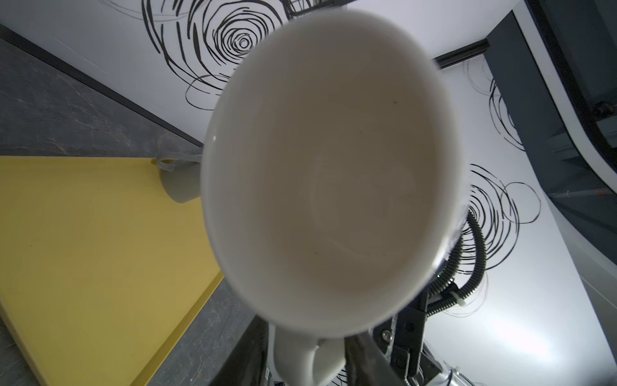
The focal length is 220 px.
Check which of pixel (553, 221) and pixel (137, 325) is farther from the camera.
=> Comparing pixel (553, 221) with pixel (137, 325), the object at greater depth is pixel (553, 221).
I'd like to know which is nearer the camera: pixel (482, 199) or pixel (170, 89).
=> Looking at pixel (482, 199) and pixel (170, 89), the camera sits closer to pixel (170, 89).
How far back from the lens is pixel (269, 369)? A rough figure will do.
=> Along the camera's viewing axis, pixel (269, 369) is 8 cm out.
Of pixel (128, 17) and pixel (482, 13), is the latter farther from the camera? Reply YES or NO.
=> YES
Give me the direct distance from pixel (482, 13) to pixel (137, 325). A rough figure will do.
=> The real-world distance between pixel (482, 13) and pixel (137, 325) is approximately 96 cm.
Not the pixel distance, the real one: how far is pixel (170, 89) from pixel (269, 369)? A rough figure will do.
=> Pixel (170, 89) and pixel (269, 369) are 53 cm apart.
